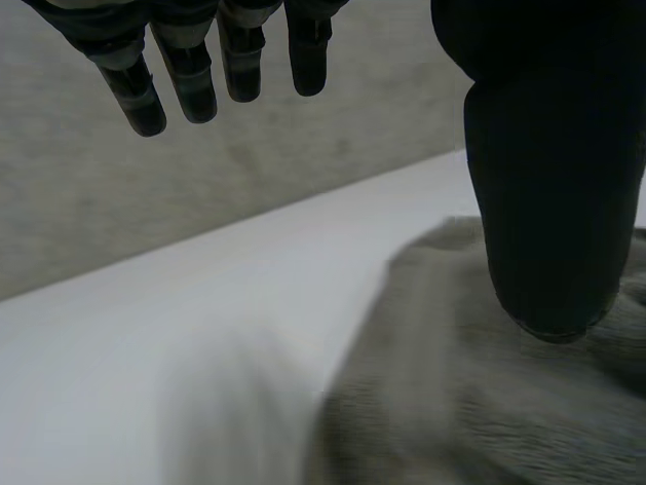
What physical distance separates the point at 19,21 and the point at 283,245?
42.6 cm

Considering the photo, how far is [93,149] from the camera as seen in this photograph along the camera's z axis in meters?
0.566

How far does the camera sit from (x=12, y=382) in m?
0.381

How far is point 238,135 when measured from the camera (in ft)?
2.123

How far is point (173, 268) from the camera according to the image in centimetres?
55.8

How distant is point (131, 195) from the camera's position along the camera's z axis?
603 mm

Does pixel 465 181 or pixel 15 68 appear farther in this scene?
pixel 465 181

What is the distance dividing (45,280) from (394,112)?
0.641m

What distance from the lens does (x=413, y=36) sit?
2.406 feet

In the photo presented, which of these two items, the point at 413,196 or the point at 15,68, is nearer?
the point at 15,68

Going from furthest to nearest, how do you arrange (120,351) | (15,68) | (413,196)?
(413,196)
(15,68)
(120,351)

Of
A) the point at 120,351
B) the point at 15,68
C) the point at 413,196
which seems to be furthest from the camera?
the point at 413,196

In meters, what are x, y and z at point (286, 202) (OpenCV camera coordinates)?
(-0.065, -0.069, 0.712)

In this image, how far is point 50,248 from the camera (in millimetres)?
575

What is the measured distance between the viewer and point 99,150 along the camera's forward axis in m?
0.569

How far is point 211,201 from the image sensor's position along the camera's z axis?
65.7 cm

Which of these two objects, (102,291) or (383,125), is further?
(383,125)

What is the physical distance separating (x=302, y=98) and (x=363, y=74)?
0.124 metres

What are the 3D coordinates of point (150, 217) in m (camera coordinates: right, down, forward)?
(-0.266, -0.039, 0.622)

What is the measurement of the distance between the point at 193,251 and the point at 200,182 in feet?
0.378

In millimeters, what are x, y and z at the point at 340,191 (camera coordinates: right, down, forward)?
(32, -92, 733)

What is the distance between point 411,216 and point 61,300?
0.494 metres

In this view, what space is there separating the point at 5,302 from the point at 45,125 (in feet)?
0.826
